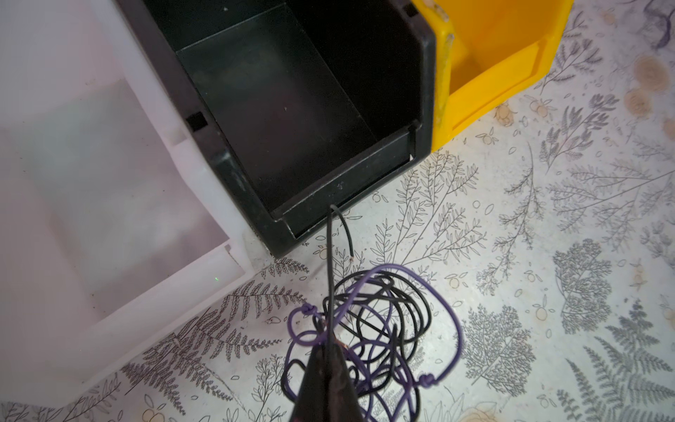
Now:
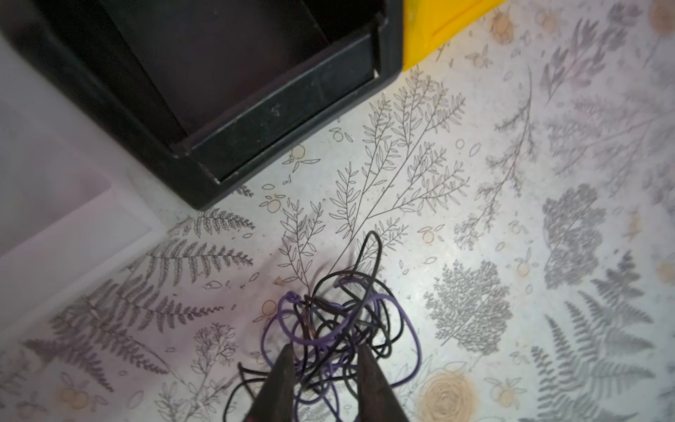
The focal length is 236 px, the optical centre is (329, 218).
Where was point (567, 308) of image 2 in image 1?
[587, 353]
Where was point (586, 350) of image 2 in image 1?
[611, 395]
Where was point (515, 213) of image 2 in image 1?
[529, 264]
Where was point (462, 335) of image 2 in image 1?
[490, 375]
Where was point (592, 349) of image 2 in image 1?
[616, 395]
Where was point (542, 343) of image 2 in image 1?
[566, 386]
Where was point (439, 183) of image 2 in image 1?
[461, 237]
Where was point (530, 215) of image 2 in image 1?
[542, 266]
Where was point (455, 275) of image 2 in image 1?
[480, 318]
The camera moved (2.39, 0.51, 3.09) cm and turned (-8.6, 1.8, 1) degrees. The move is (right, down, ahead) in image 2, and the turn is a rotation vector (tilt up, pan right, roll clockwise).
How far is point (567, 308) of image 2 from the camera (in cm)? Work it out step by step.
In image 1: (587, 353)
Lens distortion: small, but non-square pixels can throw off triangulation
Depth by eye ~ 16.0 cm
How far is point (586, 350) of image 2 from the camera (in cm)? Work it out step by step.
In image 1: (611, 395)
Lens distortion: small, but non-square pixels can throw off triangulation
Depth by eye ~ 16.1 cm
